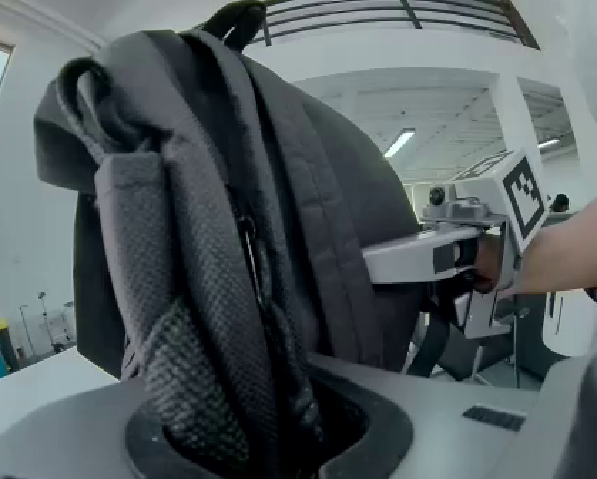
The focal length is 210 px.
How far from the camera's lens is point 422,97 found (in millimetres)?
2340

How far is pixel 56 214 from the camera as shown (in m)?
1.748

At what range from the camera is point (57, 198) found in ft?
5.811

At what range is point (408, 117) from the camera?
9.302 feet

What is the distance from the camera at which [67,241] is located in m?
1.908

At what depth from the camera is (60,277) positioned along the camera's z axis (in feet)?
5.737

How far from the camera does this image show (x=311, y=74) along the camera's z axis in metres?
1.560

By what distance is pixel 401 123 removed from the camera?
9.833ft
